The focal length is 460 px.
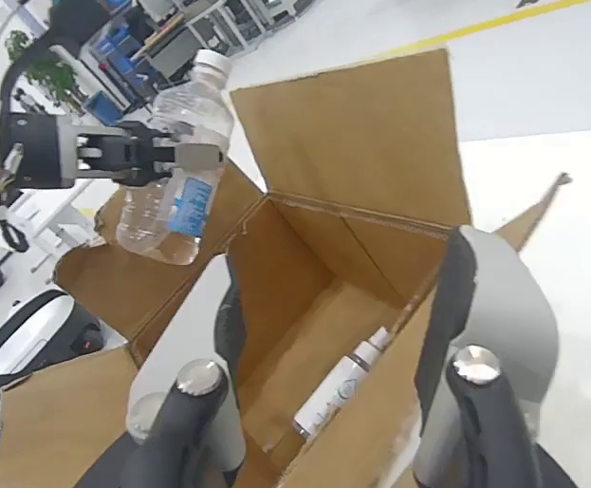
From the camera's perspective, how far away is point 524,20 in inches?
83.39

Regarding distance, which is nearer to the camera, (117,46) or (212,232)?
(212,232)

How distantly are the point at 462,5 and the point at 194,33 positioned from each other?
3539 mm

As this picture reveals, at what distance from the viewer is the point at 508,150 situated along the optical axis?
58.2 centimetres

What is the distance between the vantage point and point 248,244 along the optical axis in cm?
52.2

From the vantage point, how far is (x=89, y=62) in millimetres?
5963

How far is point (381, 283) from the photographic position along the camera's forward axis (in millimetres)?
482

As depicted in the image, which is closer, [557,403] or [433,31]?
[557,403]

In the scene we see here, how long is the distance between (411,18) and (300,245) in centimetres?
296.8

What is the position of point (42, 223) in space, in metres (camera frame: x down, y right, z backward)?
(-0.079, -1.101, -2.067)

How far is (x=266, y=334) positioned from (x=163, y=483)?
483mm

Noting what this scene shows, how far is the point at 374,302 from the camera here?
1.711 feet

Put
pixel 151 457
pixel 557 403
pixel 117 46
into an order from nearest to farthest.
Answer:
pixel 151 457, pixel 557 403, pixel 117 46

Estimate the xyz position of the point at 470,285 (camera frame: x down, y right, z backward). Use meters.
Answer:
(0.009, 0.037, -0.094)

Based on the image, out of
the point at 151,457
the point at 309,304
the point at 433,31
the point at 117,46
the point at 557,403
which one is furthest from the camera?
the point at 117,46

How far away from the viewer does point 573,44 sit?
1.748 meters

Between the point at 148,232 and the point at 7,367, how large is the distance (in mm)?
2174

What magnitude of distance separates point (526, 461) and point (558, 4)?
100.45 inches

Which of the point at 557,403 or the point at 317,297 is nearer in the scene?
the point at 557,403

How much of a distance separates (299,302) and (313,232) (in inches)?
4.01

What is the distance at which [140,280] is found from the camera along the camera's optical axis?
46.6cm

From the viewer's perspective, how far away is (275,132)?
0.444 m

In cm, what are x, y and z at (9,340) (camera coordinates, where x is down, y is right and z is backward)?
(47.0, -137.6, -226.4)
